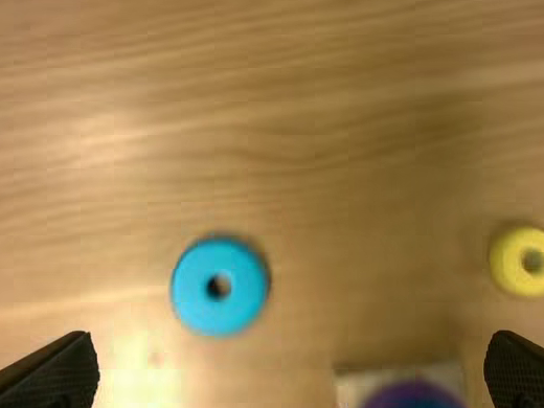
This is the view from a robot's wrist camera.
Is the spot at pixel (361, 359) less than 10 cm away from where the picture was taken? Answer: no
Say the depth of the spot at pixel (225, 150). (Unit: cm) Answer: 28.8 cm
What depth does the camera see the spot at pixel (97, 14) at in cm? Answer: 29.3 cm
